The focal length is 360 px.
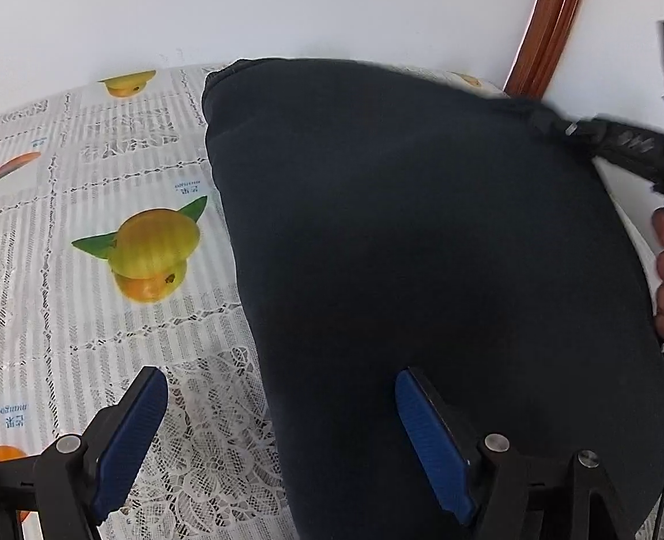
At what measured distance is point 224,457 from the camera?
0.122 metres

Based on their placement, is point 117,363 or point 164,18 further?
point 164,18

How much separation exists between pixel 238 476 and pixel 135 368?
0.213 feet

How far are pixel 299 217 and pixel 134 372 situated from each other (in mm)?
100

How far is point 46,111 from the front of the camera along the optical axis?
0.729 feet

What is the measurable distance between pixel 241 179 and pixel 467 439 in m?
0.151

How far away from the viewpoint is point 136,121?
0.765 ft

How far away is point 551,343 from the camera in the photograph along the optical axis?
0.132 m

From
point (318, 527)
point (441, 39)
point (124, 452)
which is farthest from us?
point (441, 39)

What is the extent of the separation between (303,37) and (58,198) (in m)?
0.311

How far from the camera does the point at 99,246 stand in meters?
0.164

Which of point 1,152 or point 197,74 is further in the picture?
point 197,74

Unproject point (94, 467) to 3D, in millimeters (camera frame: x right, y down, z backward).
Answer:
(-50, 44, -55)

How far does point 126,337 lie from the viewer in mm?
140

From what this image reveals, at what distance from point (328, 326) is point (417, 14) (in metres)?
0.440

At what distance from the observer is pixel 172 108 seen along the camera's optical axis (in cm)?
25.1

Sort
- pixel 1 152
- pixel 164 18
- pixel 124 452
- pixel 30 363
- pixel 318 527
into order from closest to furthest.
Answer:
pixel 124 452
pixel 318 527
pixel 30 363
pixel 1 152
pixel 164 18

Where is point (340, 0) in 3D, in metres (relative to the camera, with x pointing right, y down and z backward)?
(0.022, -0.302, -0.313)

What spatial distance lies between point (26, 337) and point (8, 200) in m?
0.116

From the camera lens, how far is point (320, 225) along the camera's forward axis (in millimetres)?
149

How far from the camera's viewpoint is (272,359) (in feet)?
0.406

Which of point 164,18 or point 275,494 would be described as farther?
point 164,18

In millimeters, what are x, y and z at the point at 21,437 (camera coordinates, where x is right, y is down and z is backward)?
(-134, 76, -96)
